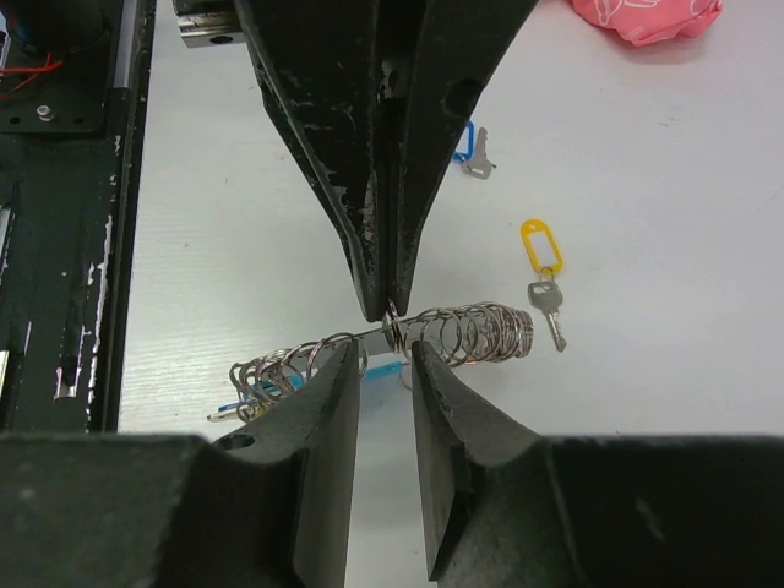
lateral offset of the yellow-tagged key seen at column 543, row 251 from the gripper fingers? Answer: Around 0.116 metres right.
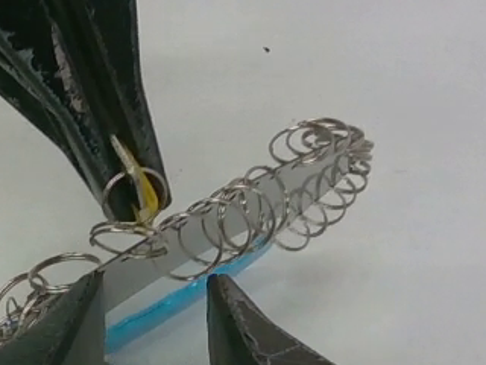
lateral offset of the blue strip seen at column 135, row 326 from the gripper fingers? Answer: Around 0.011 metres left.
